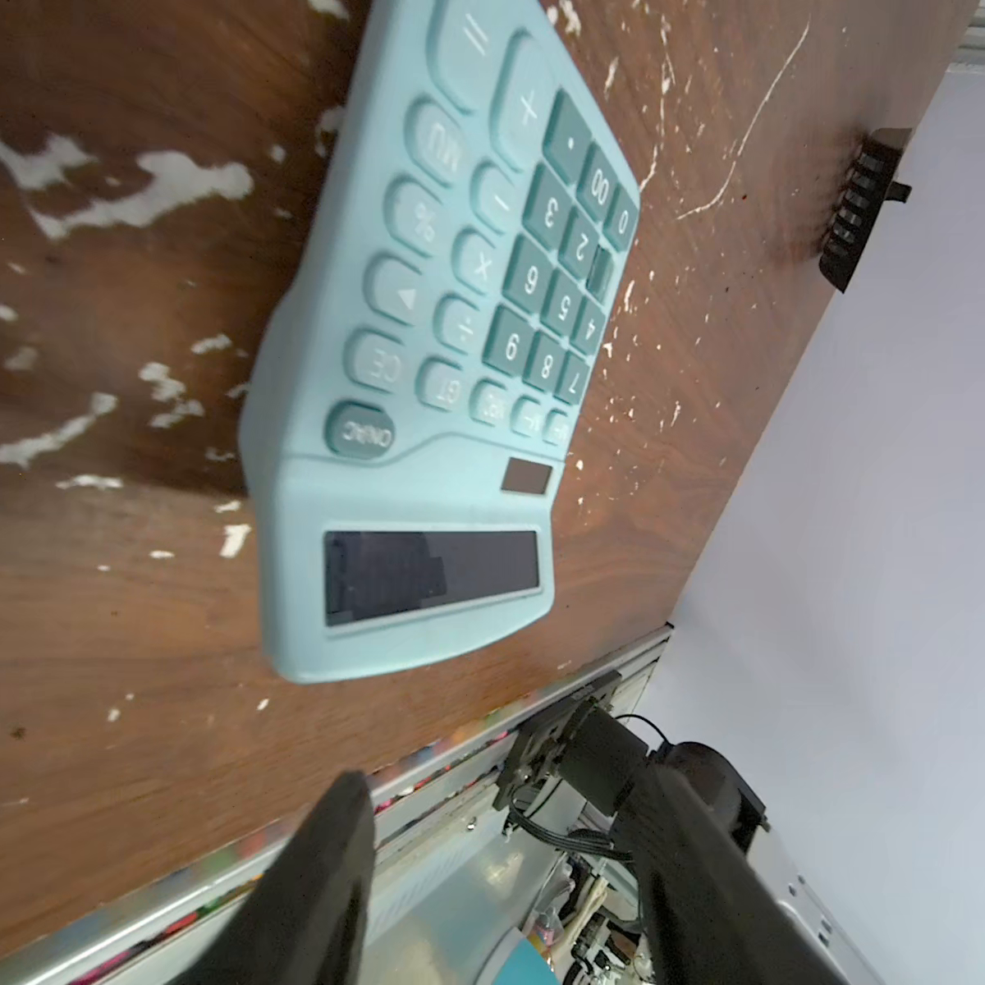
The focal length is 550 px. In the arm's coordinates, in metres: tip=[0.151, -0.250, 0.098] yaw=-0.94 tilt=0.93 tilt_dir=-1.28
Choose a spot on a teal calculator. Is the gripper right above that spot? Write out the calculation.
Teal calculator: at (434, 336)
Going straight down, the gripper lands at: (341, 657)
Offset right in the picture ≈ 0.050 m
Offset up in the picture ≈ 0.041 m
Picture right, in the arm's axes = (cos(yaw), sin(yaw)) = (cos(-0.94), sin(-0.94)) = (0.590, -0.808)
Picture up, in the arm's axes = (-sin(yaw), cos(yaw)) = (0.808, 0.590)
Move = offset right × picture right + offset up × picture up = 0.050 × (0.590, -0.808) + 0.041 × (0.808, 0.590) = (0.063, -0.016) m
Goal = tip + move = (0.151, -0.250) + (0.063, -0.016) = (0.214, -0.266) m
Distance to move = √(0.063² + (-0.016)²) = 0.065 m
Lined up (within 0.02 m)? 0.065 ≥ 0.02, so no
